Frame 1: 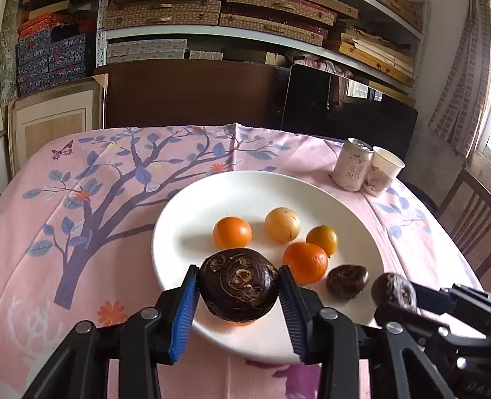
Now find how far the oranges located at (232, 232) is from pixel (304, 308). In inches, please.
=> Around 5.8 inches.
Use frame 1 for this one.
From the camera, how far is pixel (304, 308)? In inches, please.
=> The camera is 3.1 inches from pixel (304, 308).
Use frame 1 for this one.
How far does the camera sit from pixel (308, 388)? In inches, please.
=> 5.3 inches.
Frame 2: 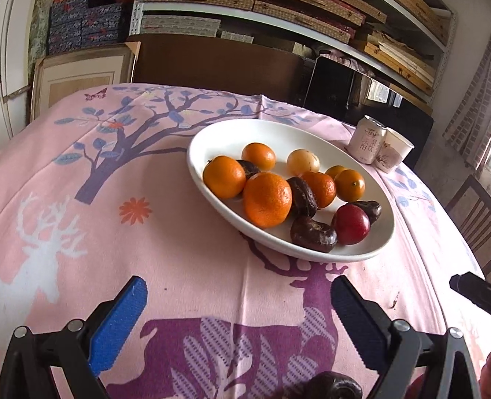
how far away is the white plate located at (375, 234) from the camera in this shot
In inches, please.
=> 8.4 inches from the camera.
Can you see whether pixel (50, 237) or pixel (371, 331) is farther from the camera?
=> Pixel (50, 237) is further.
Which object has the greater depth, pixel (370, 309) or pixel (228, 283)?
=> Pixel (228, 283) is further.
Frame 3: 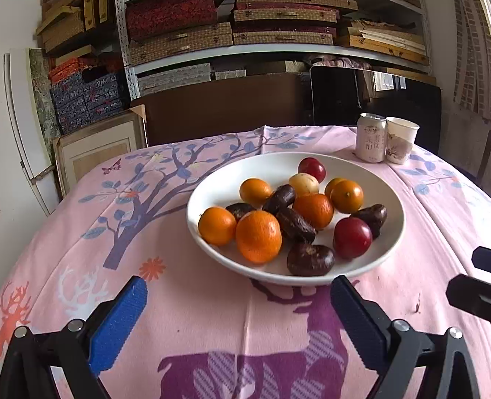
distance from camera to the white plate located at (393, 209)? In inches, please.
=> 8.7 inches.
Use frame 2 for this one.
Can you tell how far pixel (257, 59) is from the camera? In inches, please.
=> Around 37.4 inches.
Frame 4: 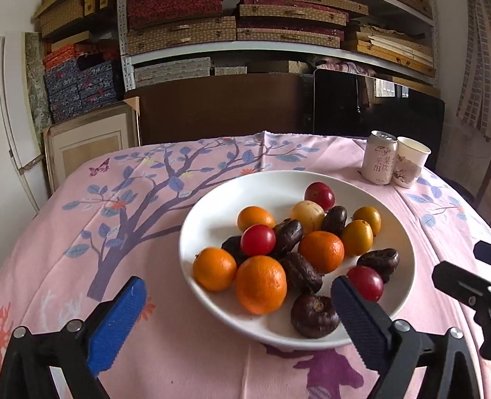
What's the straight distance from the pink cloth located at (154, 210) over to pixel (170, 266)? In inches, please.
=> Roughly 4.5 inches.
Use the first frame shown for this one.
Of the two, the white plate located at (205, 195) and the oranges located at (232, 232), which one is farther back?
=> That would be the white plate.
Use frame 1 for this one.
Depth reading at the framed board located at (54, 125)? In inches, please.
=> The depth is 29.9 inches.
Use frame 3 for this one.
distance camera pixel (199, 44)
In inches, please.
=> The camera is 35.7 inches from pixel (199, 44).
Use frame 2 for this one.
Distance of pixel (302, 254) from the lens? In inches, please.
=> Depth: 6.1 inches.
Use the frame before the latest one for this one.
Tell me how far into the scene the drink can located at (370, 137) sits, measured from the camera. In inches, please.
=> It's 14.5 inches away.
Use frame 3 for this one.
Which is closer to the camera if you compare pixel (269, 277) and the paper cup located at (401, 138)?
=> The nearer one is pixel (269, 277).
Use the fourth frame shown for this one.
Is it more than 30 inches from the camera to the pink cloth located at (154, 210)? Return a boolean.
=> False
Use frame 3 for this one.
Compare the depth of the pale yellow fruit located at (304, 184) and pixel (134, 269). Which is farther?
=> The pale yellow fruit located at (304, 184) lies farther out.
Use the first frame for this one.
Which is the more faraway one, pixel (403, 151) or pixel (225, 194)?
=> pixel (403, 151)
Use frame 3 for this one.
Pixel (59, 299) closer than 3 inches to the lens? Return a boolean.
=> False
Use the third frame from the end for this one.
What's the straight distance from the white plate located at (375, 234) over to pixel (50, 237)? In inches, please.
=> 12.5 inches or so.
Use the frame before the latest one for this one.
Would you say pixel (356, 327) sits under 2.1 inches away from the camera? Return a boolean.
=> False
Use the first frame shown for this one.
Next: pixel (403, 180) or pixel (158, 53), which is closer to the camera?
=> It looks like pixel (158, 53) is nearer.
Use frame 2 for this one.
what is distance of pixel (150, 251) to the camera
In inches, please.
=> Its depth is about 6.4 inches.
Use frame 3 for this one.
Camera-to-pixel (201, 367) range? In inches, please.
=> Close to 5.1 inches.
